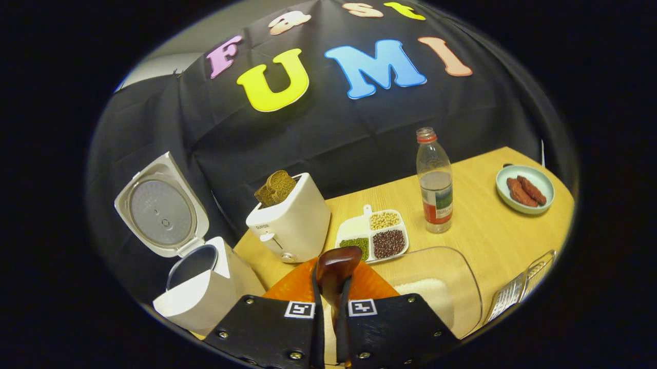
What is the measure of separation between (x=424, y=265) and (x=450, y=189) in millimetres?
156

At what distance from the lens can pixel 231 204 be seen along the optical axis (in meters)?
0.758

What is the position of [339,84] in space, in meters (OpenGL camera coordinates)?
(0.033, 0.436, -0.498)

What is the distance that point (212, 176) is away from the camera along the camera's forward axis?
2.279ft

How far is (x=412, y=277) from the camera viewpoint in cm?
21.6

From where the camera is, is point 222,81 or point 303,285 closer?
point 303,285

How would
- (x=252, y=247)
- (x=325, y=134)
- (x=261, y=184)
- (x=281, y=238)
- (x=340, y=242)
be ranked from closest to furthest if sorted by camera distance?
(x=281, y=238), (x=340, y=242), (x=252, y=247), (x=325, y=134), (x=261, y=184)

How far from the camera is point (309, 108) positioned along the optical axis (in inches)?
21.77

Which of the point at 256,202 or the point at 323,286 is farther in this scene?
the point at 256,202

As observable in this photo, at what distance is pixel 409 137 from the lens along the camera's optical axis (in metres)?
0.542

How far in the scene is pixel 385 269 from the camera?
257 millimetres

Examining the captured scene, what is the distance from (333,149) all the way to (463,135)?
21.89 inches

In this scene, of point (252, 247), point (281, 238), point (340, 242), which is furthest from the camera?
point (252, 247)

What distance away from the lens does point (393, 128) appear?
53.9 centimetres

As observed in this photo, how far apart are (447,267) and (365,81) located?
67.3cm

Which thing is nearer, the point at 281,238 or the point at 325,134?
the point at 281,238

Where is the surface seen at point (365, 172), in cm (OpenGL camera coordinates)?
(13.5, 6.6, -63.1)

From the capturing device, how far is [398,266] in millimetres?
251

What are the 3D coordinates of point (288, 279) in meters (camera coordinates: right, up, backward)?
(-0.029, -0.071, -0.094)

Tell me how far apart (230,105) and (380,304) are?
0.837 meters

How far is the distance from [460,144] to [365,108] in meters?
0.424

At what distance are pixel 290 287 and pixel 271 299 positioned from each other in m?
0.021

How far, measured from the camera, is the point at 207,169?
68.0 centimetres
